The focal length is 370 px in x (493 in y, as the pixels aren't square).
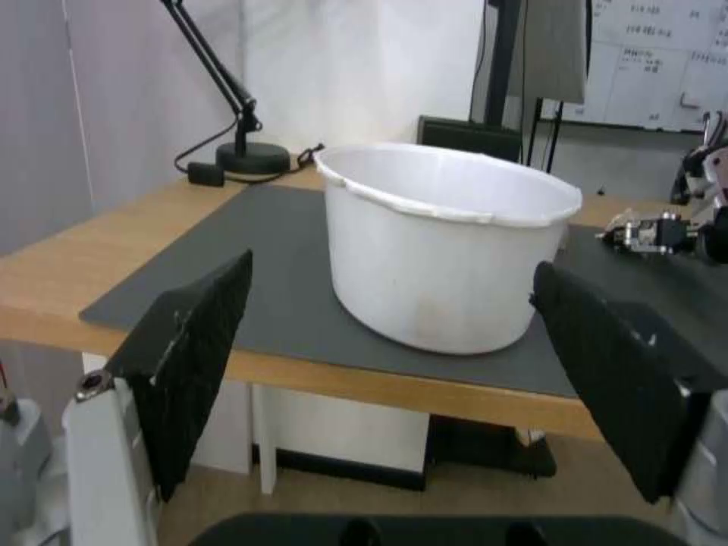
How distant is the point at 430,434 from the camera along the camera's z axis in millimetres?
1135

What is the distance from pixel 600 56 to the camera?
2.634 m

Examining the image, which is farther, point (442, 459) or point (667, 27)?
point (667, 27)

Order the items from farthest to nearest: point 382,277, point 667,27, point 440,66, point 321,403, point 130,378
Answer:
point 667,27 → point 321,403 → point 440,66 → point 382,277 → point 130,378

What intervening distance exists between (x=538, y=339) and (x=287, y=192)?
1.398ft

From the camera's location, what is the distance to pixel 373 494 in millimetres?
1145

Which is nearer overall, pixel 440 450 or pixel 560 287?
pixel 560 287

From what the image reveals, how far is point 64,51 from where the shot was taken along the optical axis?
2.850 feet

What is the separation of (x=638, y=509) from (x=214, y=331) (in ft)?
5.068

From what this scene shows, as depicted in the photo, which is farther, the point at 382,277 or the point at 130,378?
the point at 382,277

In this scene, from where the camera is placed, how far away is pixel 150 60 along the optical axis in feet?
2.843

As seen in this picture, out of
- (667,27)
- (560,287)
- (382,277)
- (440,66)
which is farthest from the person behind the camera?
(667,27)

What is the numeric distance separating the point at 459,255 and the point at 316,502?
1.036 m

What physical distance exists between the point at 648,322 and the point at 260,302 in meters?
0.285

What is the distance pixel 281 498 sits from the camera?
1.112 metres

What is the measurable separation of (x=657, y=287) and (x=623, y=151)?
315.5 centimetres

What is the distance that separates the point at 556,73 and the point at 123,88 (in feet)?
5.934

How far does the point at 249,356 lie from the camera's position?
0.899 feet

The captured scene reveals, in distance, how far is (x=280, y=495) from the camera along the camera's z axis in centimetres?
111.6

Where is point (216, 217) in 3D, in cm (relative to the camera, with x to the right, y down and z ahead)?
(-19.3, -5.5, 47.7)

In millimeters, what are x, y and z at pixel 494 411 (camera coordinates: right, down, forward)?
(95, 76, 268)

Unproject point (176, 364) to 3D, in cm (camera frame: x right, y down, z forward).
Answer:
(-4.2, 1.5, 8.2)

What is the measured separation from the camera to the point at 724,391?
72 mm
